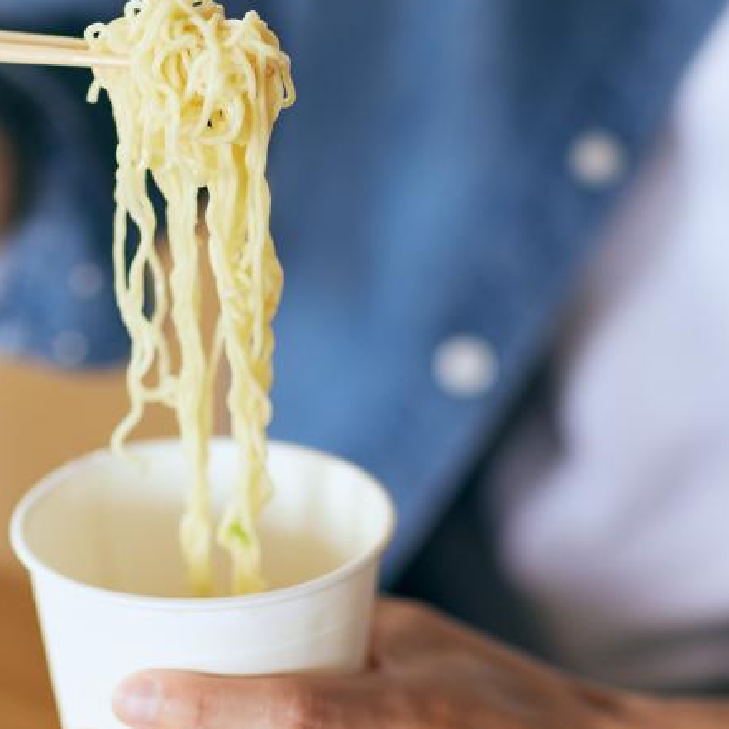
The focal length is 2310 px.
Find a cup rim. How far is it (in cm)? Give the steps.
Position in the image: (197, 602)
Opposite edges: (9, 529), (392, 539)
Size in the image = √((392 - 9)² + (539 - 529)²) = 383 px
True size ≈ 9.7 cm
Depth = focal length × true size / size in the image = 2310 × 9.7 / 383 = 58.5 cm
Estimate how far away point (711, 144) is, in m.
0.873
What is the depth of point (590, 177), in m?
0.865
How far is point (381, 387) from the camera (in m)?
0.893
